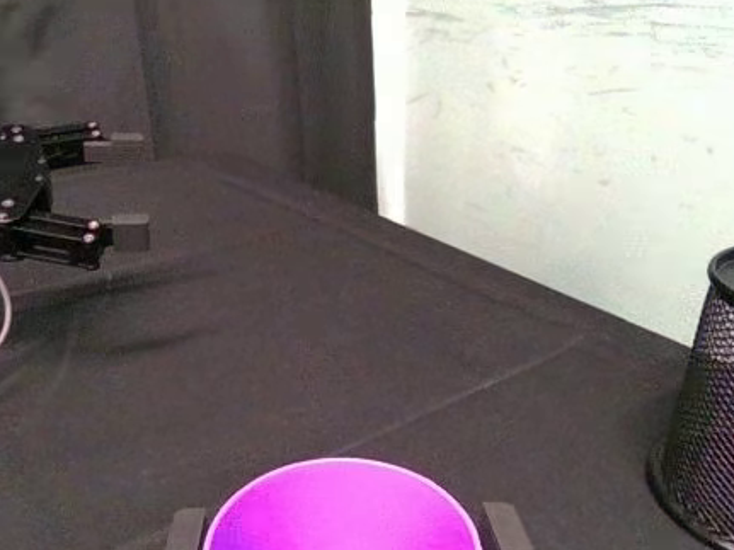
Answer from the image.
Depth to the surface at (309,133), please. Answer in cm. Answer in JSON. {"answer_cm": 99.6}
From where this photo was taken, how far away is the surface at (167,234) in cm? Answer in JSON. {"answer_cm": 58.4}
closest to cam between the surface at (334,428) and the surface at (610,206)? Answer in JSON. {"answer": "surface at (334,428)"}
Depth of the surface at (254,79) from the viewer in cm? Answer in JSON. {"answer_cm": 90.8}
